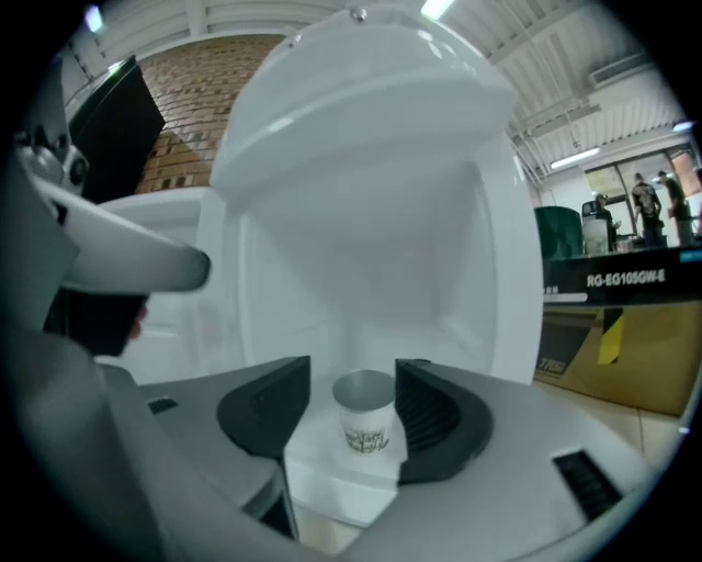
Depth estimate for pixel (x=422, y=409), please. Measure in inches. 2.7in.
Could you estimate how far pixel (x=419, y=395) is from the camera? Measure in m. 0.072m.
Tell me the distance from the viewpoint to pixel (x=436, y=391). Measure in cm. 6.1cm.
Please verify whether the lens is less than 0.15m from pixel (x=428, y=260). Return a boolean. False
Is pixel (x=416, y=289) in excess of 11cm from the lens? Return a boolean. True
